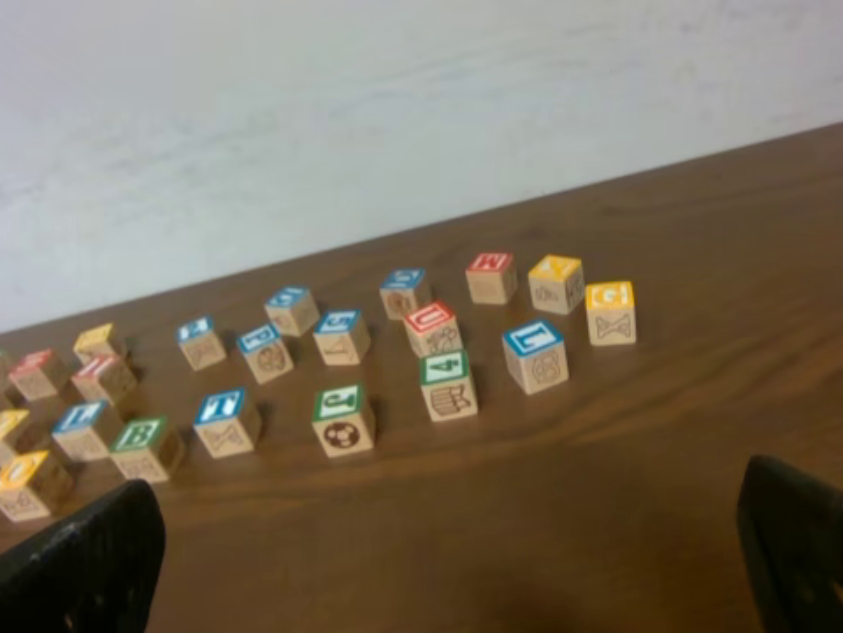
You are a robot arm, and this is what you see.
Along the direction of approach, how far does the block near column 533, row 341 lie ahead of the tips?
24.1 cm along the approach axis.
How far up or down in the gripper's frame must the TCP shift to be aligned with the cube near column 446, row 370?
The up/down move of the end effector in its own frame that lines it up with the cube near column 446, row 370 is 10.5 cm down.
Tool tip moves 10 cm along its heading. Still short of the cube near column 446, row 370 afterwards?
yes
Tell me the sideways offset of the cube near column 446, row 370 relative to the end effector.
For the cube near column 446, row 370: 0.6 cm to the right.
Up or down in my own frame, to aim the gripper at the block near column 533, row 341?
To aim directly at the block near column 533, row 341, the end effector must shift, in its own frame, down.
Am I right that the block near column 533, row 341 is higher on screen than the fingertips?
Yes.
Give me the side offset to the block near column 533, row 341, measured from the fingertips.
Estimate: 5.8 cm to the right.
